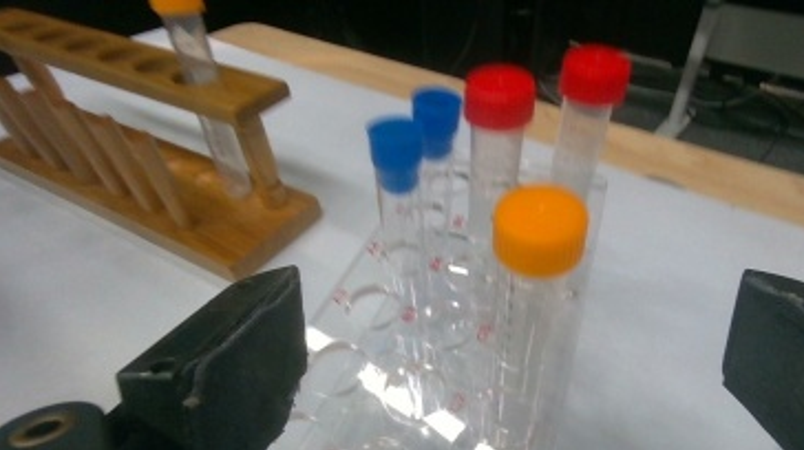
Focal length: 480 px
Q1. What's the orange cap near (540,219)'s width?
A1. The orange cap near (540,219) is approximately 2.0 centimetres in width.

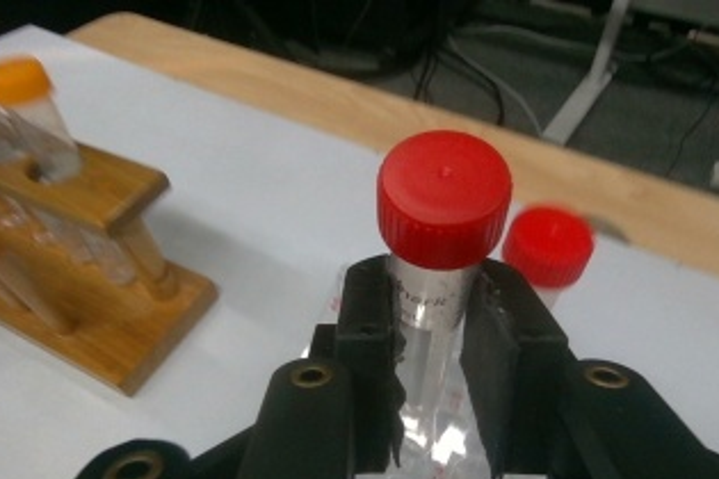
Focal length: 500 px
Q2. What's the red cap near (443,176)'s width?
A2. The red cap near (443,176) is approximately 1.7 centimetres in width.

